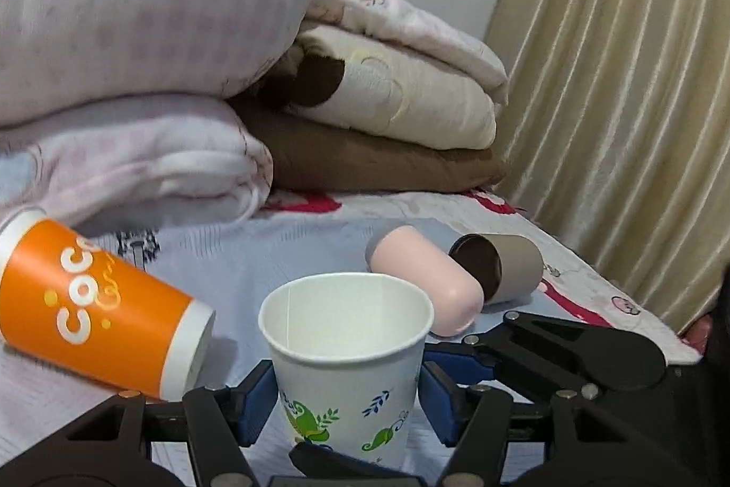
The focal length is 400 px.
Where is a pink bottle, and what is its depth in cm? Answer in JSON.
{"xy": [403, 254], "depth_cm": 35.7}
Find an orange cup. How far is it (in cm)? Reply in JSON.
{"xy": [55, 297], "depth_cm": 16.2}
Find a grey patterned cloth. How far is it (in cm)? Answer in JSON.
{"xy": [23, 407], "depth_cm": 16.0}
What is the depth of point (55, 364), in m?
0.19
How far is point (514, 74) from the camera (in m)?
1.13
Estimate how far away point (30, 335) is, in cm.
16.1
